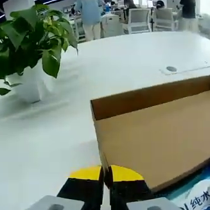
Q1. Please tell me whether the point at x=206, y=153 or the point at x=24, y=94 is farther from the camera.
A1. The point at x=24, y=94

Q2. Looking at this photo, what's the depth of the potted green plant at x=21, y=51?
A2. Approximately 0.260 m

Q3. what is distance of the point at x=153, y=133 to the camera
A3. Approximately 0.175 m

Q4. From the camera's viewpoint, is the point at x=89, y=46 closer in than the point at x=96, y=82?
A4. No

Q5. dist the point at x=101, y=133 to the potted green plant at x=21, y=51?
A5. Approximately 0.264 m

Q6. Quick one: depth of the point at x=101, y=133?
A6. Approximately 0.196 m

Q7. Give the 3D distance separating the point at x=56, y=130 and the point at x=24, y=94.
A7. Approximately 0.185 m

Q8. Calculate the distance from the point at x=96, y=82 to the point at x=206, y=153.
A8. Approximately 0.371 m

